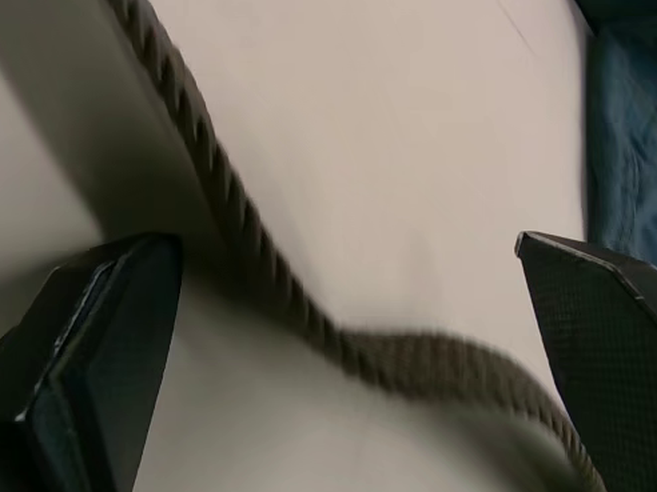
**Question:** Say the depth of the strap at column 259, row 256.
**Answer:** approximately 9.5 cm

**Question:** Is the separation between the spot at column 341, row 424 and the camera under 20 cm?
**Answer:** yes

**Question:** How much more distant from the viewpoint is the spot at column 341, row 226 than the spot at column 102, row 466?
**Answer:** approximately 5.9 cm

**Question:** Distance between the spot at column 616, row 72 and the spot at column 102, row 466 please
**Answer:** approximately 32.6 cm

**Question:** Where along the depth axis is the spot at column 35, row 246, counting from the camera?
**Answer:** approximately 8.2 cm

